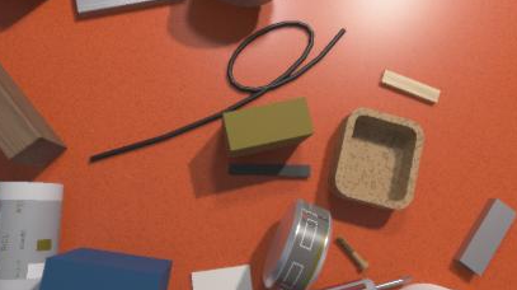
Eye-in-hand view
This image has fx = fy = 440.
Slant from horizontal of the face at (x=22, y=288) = 23 deg
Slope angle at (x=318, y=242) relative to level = 15 deg
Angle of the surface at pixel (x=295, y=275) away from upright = 60 deg
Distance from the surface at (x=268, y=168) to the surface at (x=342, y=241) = 10 centimetres
